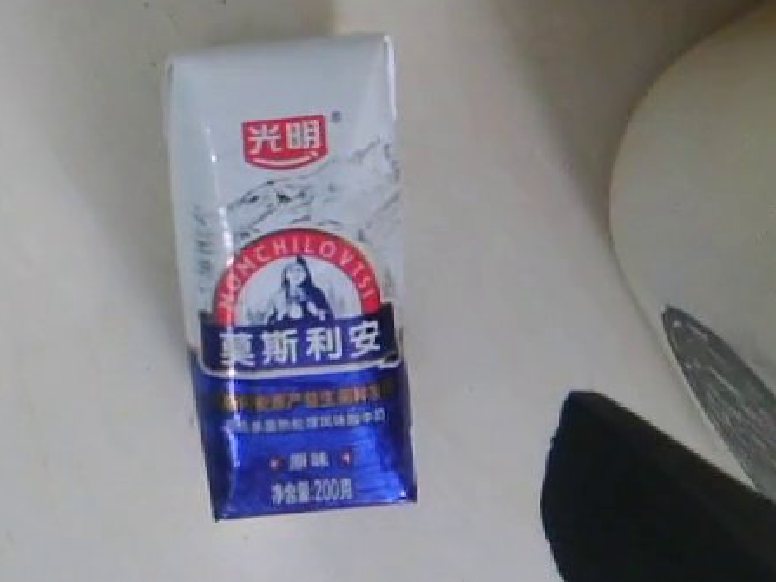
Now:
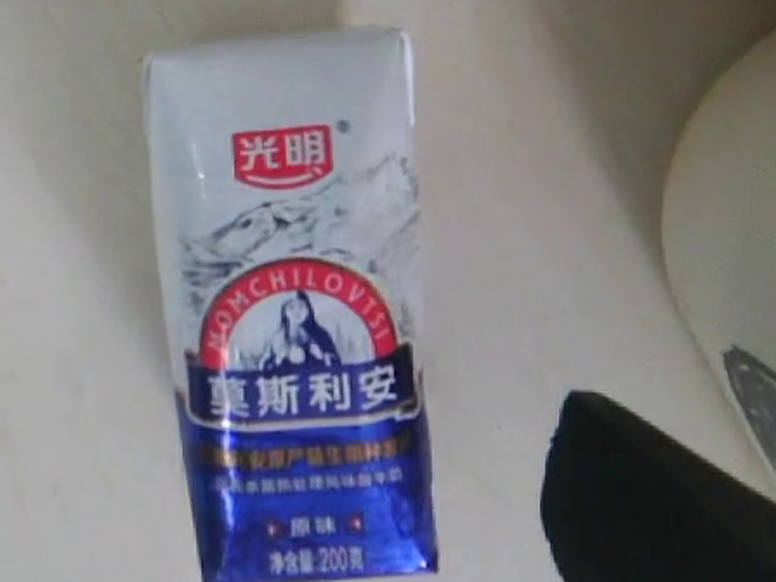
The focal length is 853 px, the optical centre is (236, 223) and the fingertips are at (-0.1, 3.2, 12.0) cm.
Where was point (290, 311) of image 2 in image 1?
[290, 274]
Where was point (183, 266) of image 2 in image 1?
[197, 238]
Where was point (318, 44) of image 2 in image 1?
[314, 48]
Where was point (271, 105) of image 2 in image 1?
[275, 98]
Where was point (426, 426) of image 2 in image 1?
[405, 376]
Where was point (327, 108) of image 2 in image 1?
[322, 101]
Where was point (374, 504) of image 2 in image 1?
[361, 441]
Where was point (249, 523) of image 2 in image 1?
[253, 459]
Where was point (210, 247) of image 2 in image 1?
[222, 220]
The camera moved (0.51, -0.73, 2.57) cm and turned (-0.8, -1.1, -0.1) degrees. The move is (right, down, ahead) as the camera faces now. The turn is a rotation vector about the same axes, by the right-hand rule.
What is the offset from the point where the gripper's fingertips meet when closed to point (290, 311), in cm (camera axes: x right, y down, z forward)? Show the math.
Same point in image 1: (290, 274)
Lens distortion: small
Without the rotation = (290, 274) rotated by (0.8, 1.1, 0.1) degrees = (306, 262)
Shift in y = 262 - 311 = -49 px
Pixels from centre = 262 - 223 = 39 px
Depth = (focal length · move down - pixels from centre · move ahead) / shift = (853 · (-0.73) - 39 · 2.57) / (-49) = (-622.69 - 100.23) / (-49) = -722.92 / (-49) = 14.8 cm
Right of the camera = (x - centre x) · depth / focal length = (290 - 236) · 14.8 / 853 = 0.9 cm
Down from the camera = (y - centre y) · depth / focal length = (311 - 223) · 14.8 / 853 = 1.5 cm
From the fingertips = (right, down, depth) - fingertips = (0.9, 1.5, 14.8) - (-0.1, 3.2, 12.0) = (1.0, -1.7, 2.8) cm
Between the fingers? no
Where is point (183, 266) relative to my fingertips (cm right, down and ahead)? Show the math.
Same point in image 1: (197, 238)
Lens distortion: small
Without the rotation = (197, 238) rotated by (0.8, 1.1, 0.1) degrees = (213, 226)
Shift in y = 226 - 266 = -40 px
Pixels from centre = 226 - 223 = 3 px
Depth = (focal length · move down - pixels from centre · move ahead) / shift = (853 · (-0.73) - 3 · 2.57) / (-40) = (-622.69 - 7.71) / (-40) = -630.4 / (-40) = 15.8 cm
Right of the camera = (x - centre x) · depth / focal length = (183 - 236) · 15.8 / 853 = -1.0 cm
Down from the camera = (y - centre y) · depth / focal length = (266 - 223) · 15.8 / 853 = 0.8 cm
From the fingertips = (right, down, depth) - fingertips = (-1.0, 0.8, 15.8) - (-0.1, 3.2, 12.0) = (-0.9, -2.4, 3.8) cm
Between the fingers? no
